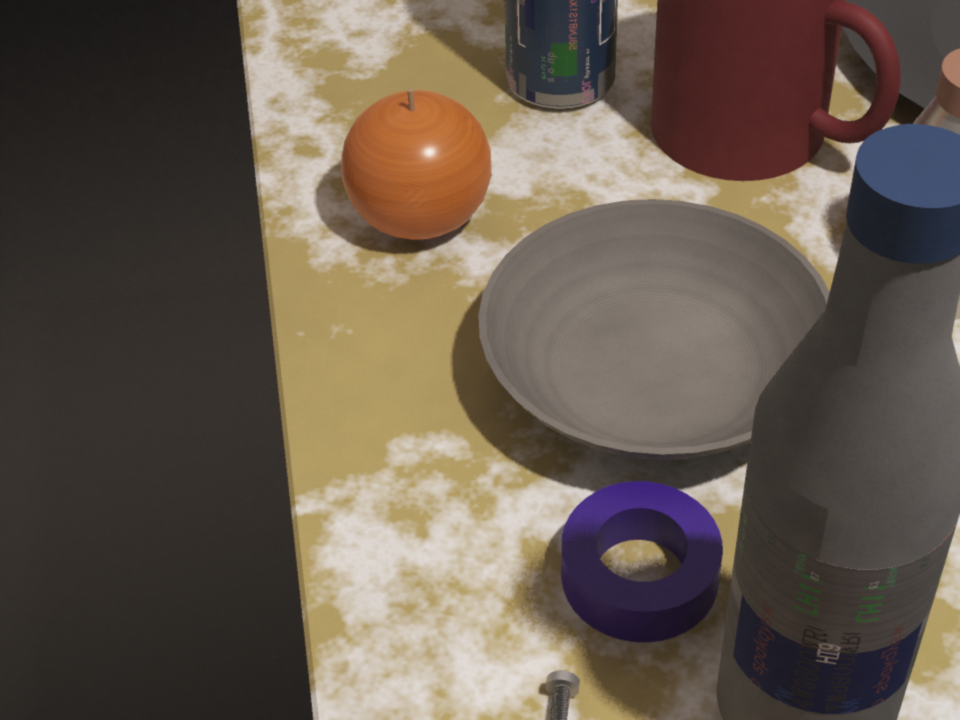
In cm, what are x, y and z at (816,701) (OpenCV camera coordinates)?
(10.2, 10.3, 47.4)

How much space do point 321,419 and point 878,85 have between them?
272mm

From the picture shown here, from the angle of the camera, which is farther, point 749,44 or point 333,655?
point 749,44

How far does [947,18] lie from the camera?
0.78 metres

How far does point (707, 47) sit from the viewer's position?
0.67m

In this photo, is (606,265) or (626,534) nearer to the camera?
(626,534)

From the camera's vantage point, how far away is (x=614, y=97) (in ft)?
2.48

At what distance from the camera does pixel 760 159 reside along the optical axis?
2.301 ft

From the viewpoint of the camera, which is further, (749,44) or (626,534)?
(749,44)

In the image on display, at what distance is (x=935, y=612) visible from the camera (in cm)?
54.9

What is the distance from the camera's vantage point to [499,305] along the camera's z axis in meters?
0.62

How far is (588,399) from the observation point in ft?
2.03

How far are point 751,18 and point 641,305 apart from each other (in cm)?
12.7

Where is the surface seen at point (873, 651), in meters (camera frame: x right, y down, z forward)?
(0.114, 0.084, 0.454)

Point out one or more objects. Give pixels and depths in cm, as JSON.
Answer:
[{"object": "mug", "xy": [759, 83], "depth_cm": 67.1}]

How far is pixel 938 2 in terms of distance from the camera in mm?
793

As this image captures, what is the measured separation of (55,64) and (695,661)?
1729 millimetres

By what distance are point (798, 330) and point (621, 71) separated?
0.679 feet
